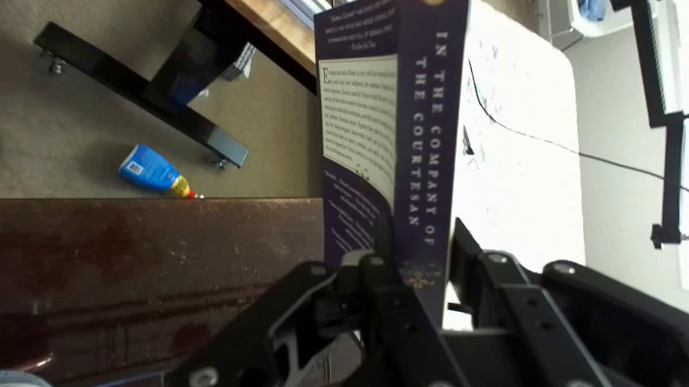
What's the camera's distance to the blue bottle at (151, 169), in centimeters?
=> 116.4 cm.
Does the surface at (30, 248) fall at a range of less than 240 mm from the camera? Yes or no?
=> No.
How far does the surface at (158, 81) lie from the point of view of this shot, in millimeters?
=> 1090 mm.
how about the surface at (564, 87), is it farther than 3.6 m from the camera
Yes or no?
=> No.
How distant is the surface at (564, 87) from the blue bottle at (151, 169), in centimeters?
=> 215.0 cm.
